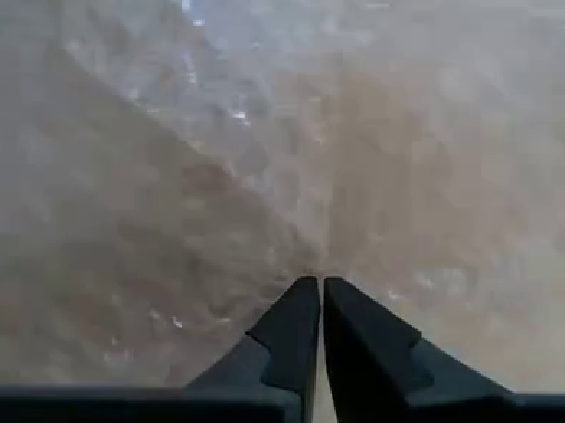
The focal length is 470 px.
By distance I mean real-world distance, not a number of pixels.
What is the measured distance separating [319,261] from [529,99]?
7.3 cm

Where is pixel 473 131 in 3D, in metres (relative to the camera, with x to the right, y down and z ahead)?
(0.050, -0.021, 0.124)

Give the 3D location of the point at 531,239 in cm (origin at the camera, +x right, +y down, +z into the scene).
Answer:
(7.1, 0.8, 13.3)

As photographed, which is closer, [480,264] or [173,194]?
[173,194]

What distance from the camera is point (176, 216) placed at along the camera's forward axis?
0.106 metres

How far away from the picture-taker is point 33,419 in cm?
3.3

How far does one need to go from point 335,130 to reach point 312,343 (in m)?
0.059

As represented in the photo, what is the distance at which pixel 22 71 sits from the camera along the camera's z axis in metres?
0.097

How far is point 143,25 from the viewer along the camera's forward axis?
102 millimetres

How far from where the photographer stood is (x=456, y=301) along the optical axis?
0.129 meters

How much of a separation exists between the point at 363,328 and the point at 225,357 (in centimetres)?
2.4

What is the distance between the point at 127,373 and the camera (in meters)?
0.105

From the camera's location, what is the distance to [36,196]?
0.099 meters

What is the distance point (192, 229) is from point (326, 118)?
1.64 inches

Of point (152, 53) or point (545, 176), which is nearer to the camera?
point (152, 53)

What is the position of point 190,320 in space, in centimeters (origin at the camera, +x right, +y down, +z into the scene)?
(-2.1, 2.5, 10.8)

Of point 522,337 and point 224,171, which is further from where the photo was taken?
point 522,337

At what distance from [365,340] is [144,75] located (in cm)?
7.3

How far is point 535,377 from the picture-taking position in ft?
0.449

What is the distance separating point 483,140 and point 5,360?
0.416 ft

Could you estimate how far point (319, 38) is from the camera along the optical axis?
11.2 cm
